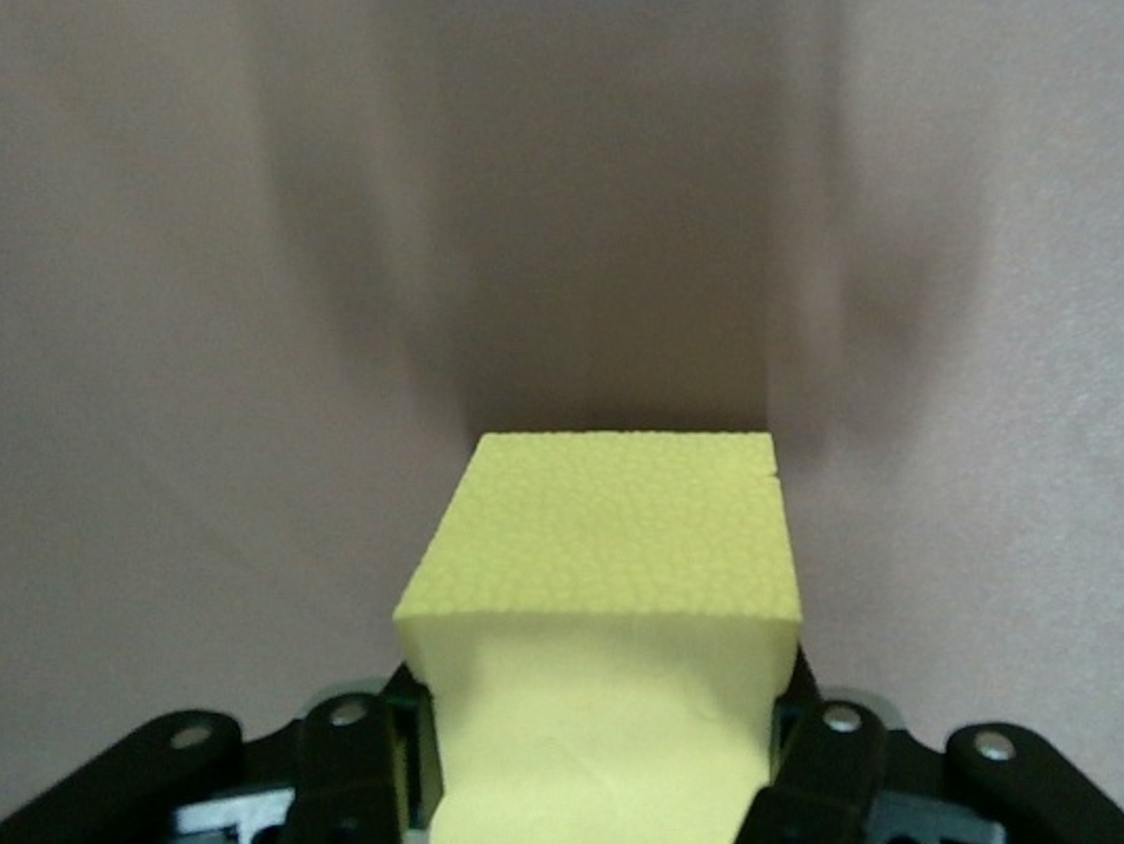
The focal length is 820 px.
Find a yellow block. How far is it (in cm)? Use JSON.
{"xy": [599, 615], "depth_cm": 11.6}
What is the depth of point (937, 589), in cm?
17.5
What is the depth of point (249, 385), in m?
0.207
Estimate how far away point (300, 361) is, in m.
0.200
